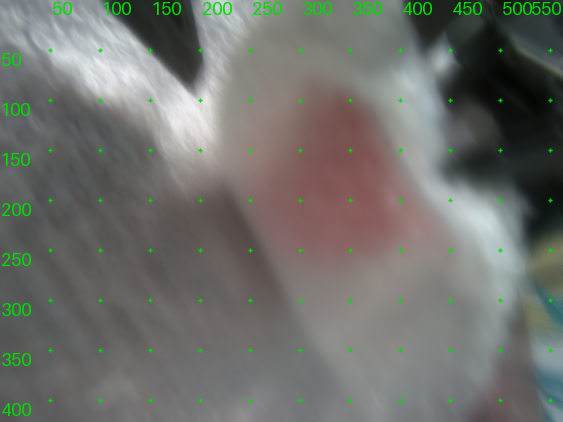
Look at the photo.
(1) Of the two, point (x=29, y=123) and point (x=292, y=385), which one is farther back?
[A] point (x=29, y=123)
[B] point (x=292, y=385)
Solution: B
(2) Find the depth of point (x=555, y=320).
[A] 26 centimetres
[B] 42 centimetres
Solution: B
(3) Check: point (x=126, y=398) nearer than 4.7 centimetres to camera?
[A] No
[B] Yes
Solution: A
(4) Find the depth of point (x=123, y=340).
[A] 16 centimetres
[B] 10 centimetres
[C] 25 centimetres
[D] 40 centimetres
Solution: B
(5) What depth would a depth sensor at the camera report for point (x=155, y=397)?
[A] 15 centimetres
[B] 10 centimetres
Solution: B
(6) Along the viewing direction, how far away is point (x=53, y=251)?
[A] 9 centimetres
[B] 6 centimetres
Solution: A
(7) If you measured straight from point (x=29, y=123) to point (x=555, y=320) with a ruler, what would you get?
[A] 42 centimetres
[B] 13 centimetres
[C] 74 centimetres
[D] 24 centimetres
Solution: C
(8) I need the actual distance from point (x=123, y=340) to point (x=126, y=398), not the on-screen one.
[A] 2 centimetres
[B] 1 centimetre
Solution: A
